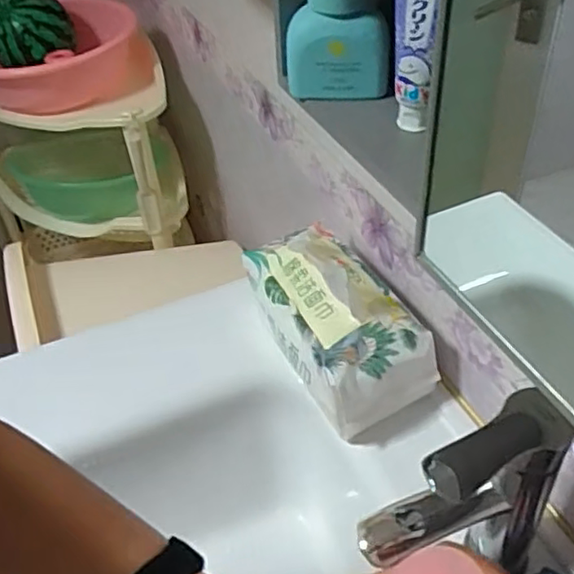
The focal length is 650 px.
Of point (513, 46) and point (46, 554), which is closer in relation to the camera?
point (46, 554)

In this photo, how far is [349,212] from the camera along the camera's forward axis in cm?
73.3

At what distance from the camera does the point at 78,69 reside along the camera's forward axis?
1010mm

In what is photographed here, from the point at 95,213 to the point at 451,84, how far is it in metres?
0.728

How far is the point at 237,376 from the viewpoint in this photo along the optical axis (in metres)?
0.675

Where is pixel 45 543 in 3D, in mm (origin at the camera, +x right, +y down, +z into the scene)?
(-125, 132, 352)

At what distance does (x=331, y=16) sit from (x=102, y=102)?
0.787m

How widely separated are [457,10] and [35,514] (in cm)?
100.4

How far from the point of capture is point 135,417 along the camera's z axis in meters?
0.676

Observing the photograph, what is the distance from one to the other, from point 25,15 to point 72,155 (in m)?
0.372

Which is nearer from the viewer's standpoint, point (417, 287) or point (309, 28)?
point (309, 28)

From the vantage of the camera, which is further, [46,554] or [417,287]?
[417,287]

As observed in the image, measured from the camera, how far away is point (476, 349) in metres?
0.573

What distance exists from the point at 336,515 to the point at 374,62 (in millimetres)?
423

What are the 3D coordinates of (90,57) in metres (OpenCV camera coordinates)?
(-0.311, -0.365, 1.014)

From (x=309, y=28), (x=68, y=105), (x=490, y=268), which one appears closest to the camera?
(x=309, y=28)

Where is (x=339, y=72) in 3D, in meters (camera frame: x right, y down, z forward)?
(0.042, -0.170, 0.500)

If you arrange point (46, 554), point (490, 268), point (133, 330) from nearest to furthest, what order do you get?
point (46, 554) → point (133, 330) → point (490, 268)

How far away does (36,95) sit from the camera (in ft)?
3.515

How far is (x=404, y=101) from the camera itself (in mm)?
461

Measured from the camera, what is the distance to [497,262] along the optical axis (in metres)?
0.783

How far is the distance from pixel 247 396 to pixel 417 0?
41.7 cm

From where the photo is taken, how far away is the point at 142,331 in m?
0.700
